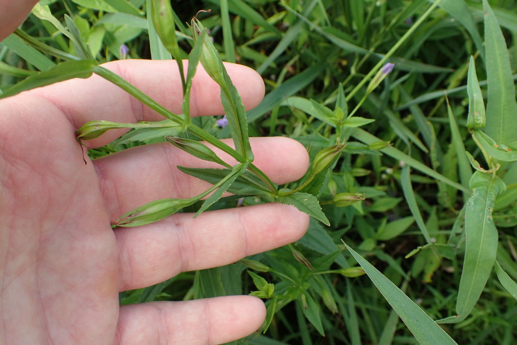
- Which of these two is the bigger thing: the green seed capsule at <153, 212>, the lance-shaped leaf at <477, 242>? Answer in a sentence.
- The larger object between the green seed capsule at <153, 212> and the lance-shaped leaf at <477, 242> turns out to be the lance-shaped leaf.
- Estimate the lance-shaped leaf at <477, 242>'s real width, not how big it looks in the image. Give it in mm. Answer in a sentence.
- Measured across, the lance-shaped leaf at <477, 242> comes to 13 millimeters.
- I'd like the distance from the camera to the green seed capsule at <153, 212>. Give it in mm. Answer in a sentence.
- The camera depth at the green seed capsule at <153, 212> is 193 millimeters.
